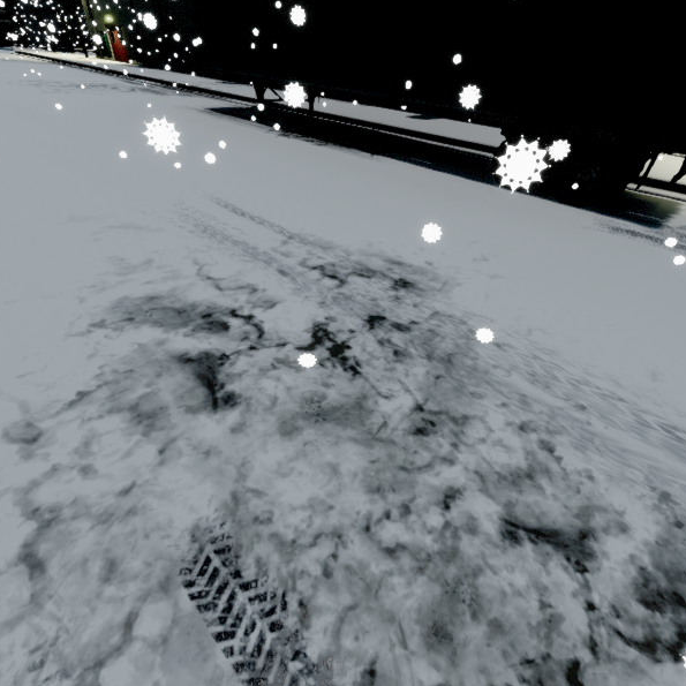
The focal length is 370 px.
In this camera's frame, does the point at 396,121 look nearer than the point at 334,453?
No

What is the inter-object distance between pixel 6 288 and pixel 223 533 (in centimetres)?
333

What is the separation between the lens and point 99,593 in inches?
63.7

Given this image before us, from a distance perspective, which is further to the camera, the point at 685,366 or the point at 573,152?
the point at 573,152

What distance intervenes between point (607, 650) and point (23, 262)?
547 cm

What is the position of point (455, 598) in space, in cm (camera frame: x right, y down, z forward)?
(52, 117, 166)

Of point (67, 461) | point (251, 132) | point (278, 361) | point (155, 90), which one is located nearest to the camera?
point (67, 461)

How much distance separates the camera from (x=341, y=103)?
57.4 ft

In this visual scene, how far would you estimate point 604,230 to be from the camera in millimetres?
6075

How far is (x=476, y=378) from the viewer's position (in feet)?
9.47

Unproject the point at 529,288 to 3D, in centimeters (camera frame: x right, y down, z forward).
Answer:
(214, -62, 416)

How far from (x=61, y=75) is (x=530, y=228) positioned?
27.3 meters

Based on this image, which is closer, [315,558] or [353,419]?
[315,558]

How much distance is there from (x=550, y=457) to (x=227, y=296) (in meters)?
3.00

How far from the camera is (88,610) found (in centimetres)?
157

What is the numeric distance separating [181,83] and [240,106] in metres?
6.41

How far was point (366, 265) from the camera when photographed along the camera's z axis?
172 inches

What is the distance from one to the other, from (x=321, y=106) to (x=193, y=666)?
18063mm

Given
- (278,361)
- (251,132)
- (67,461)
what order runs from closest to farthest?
(67,461) < (278,361) < (251,132)

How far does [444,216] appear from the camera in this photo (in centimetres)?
604

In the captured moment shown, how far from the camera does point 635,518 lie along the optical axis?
6.63 feet

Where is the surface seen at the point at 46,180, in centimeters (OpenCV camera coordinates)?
(-481, -264, 615)

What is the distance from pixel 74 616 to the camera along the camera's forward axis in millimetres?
1554
